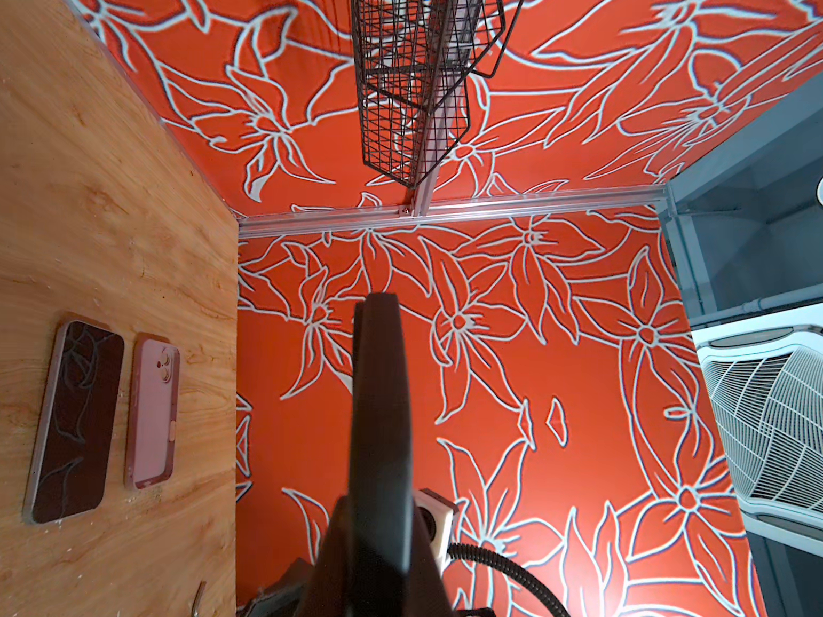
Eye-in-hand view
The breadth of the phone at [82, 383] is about 6.5 cm.
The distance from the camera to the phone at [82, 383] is 31.0 cm.
